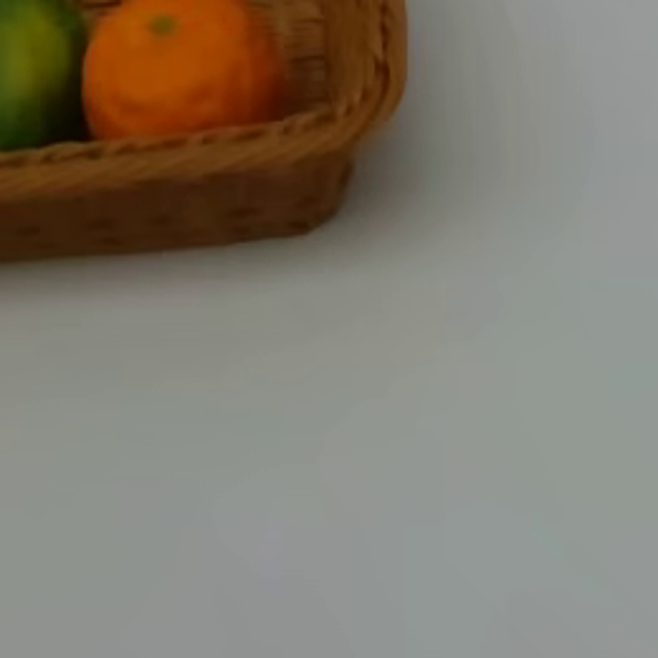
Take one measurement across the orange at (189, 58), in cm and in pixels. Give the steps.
Actual size ≈ 7.0 cm
Edges: (84, 69), (280, 49)
Size in the image = √((280 - 84)² + (69 - 49)²) = 197 px
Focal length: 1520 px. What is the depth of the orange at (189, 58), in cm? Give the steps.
Distance = focal length · actual size / size in the image = 1520 · 7.0 / 197 = 54.0 cm
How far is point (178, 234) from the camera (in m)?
0.549
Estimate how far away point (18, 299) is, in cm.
55.4
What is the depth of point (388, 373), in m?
0.506
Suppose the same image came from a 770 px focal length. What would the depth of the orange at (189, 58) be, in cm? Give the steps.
Distance = focal length · actual size / size in the image = 770 · 7.0 / 197 = 27.4 cm
